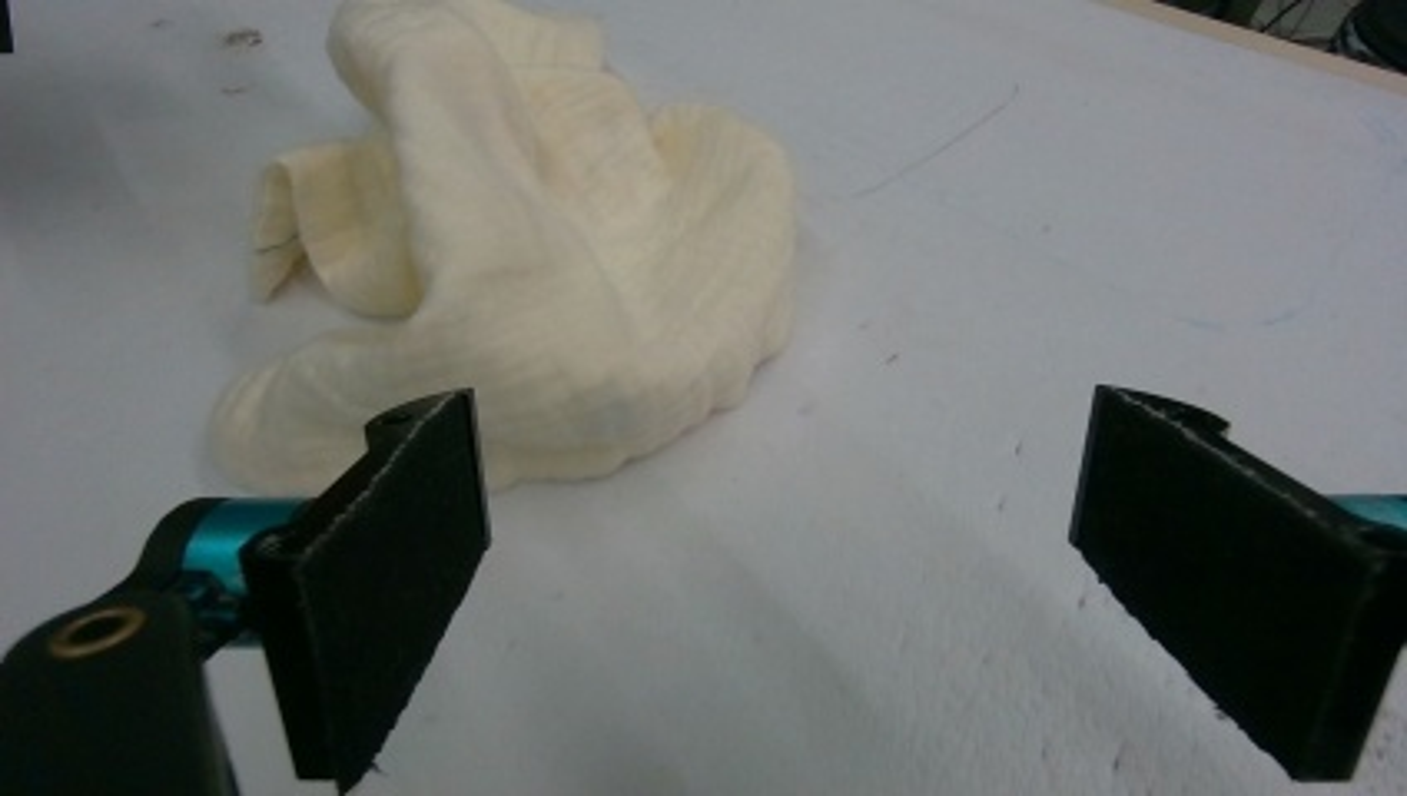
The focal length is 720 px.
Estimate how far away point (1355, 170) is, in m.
0.27
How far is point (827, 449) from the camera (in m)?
0.19
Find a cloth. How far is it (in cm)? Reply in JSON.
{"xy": [535, 280], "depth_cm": 15.1}
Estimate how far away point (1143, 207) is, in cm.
25.3
